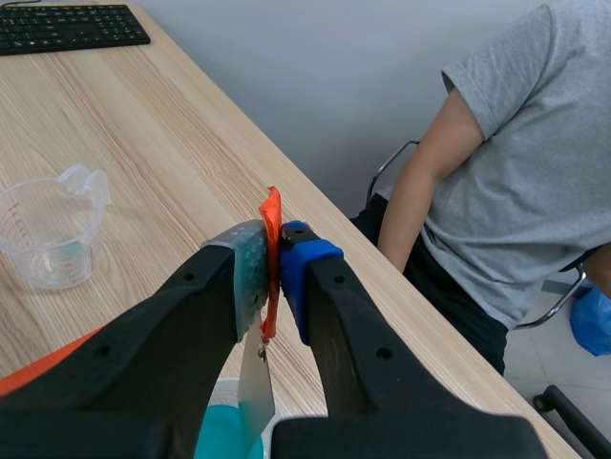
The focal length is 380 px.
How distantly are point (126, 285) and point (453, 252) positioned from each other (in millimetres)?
579

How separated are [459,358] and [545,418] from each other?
43.29 inches

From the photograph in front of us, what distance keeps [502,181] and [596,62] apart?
0.22 metres

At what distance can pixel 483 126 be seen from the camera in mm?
657

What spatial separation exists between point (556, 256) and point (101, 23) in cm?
96.4

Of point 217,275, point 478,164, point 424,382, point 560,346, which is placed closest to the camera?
point 424,382

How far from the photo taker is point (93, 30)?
65.5cm

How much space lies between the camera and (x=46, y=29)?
2.026 ft

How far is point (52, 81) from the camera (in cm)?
57.0

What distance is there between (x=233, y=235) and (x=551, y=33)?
688 millimetres

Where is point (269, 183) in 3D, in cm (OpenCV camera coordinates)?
(-6.3, -6.7, 57.2)

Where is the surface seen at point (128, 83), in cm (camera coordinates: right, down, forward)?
(-30.5, -23.9, 61.7)

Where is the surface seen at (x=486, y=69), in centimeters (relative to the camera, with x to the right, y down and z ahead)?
(29.9, -27.0, 63.3)

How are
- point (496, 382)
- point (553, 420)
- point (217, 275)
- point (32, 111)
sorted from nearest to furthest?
point (217, 275) → point (496, 382) → point (32, 111) → point (553, 420)

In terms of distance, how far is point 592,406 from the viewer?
135.8 cm

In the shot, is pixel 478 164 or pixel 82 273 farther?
pixel 478 164

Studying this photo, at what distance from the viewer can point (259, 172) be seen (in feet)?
1.90

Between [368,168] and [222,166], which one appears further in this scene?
[368,168]

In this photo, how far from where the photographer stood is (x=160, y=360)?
0.07m

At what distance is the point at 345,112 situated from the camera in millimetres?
954

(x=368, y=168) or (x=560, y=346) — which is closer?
(x=368, y=168)

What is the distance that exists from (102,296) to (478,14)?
0.85 metres

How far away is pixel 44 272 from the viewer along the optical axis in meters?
0.36
